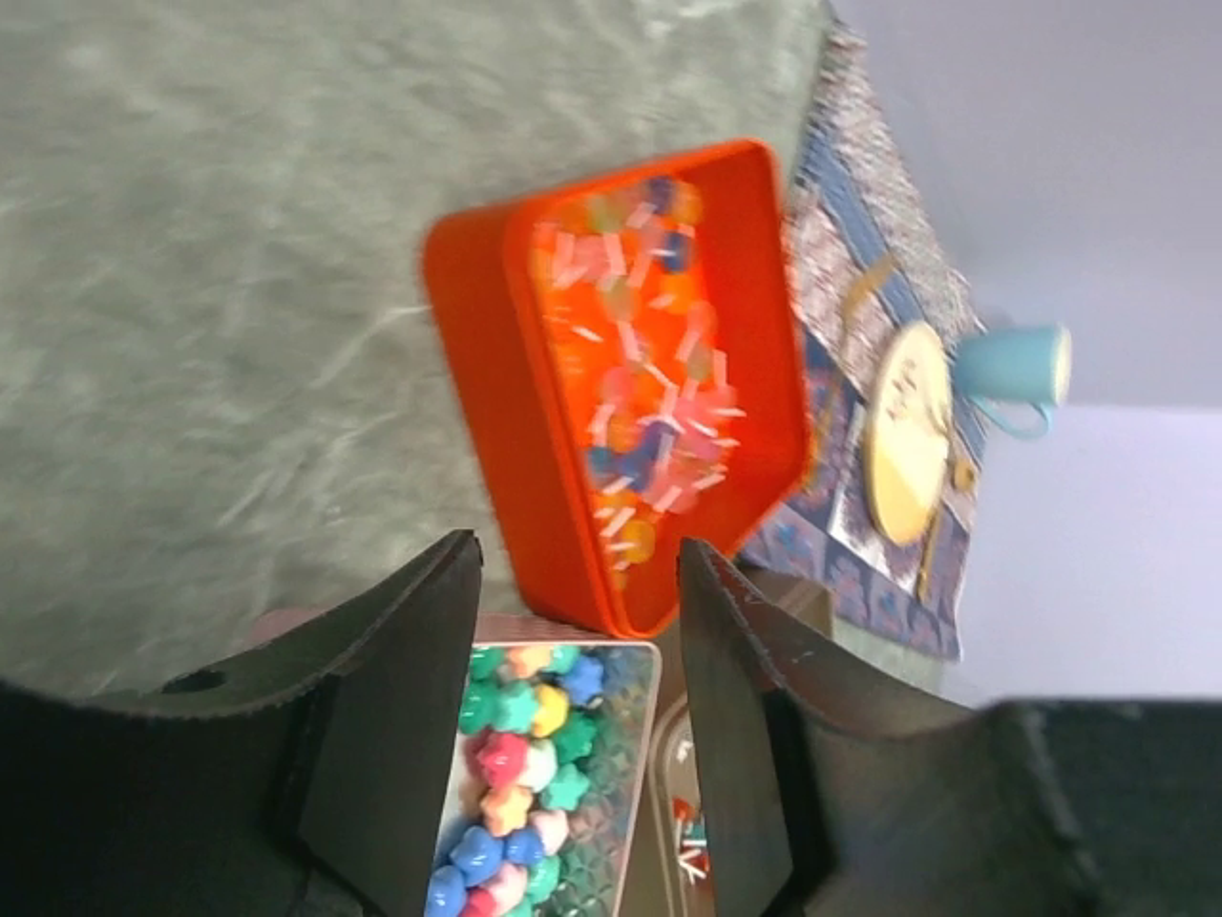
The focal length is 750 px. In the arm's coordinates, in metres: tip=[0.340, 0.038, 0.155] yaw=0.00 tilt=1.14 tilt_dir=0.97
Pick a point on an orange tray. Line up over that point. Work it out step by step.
Orange tray: pixel (489, 306)
Spot straight below the gripper: (250, 504)
Error right in the image ~ 0.062 m
Error up in the image ~ 0.068 m
Image right, in the arm's axes = (cos(yaw), sin(yaw)) = (cos(0.00), sin(0.00)) = (1.000, 0.000)
Image up, in the arm's axes = (-sin(yaw), cos(yaw)) = (0.000, 1.000)
Move = error right * image right + error up * image up = 0.062 * (1.000, 0.000) + 0.068 * (0.000, 1.000) = (0.062, 0.068) m
New position = tip + move = (0.340, 0.038) + (0.062, 0.068) = (0.402, 0.106) m
Length of the move = sqrt(0.062**2 + 0.068**2) = 0.092 m
Lined up before moving (within 0.02 m)? 0.092 >= 0.02, so no
